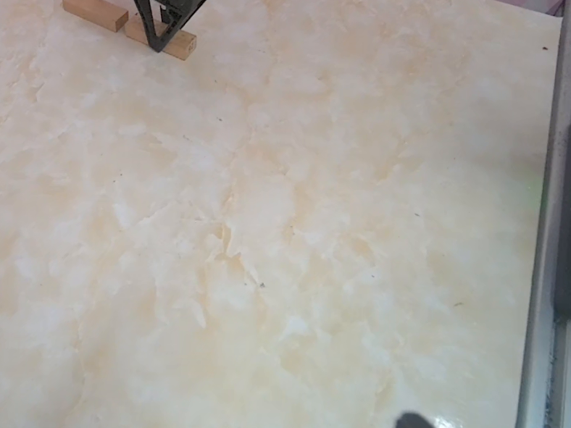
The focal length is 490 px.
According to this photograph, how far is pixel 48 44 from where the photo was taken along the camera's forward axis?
0.46 meters

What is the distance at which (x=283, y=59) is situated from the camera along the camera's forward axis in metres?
0.51

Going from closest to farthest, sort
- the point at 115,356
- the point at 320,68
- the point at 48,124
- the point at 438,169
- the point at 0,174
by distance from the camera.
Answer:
the point at 115,356, the point at 0,174, the point at 48,124, the point at 438,169, the point at 320,68

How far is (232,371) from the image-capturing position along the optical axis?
331mm

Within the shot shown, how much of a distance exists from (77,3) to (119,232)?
0.917 feet

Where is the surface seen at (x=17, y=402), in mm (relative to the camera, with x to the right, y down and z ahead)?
(-167, 112, 286)

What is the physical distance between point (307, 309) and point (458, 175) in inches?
7.27

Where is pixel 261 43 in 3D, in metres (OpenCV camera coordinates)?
(-0.027, -0.171, 0.518)

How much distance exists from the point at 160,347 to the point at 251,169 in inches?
6.39

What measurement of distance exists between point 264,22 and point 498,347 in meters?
0.35

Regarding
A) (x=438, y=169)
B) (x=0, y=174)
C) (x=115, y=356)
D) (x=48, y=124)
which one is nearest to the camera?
(x=115, y=356)

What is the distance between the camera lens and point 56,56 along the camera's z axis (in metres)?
0.45

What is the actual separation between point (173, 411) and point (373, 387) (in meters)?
0.13

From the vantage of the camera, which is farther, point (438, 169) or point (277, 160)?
point (438, 169)

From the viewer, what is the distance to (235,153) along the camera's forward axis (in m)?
0.43

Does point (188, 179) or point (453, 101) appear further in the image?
point (453, 101)

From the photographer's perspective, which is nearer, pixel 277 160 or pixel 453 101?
pixel 277 160

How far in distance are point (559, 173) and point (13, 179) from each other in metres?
0.46

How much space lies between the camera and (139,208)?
379 mm

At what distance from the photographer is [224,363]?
33.1 centimetres

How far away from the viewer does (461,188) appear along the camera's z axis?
45.6 cm

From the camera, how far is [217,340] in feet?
1.11

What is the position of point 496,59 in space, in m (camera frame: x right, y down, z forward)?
(0.204, -0.151, 0.559)
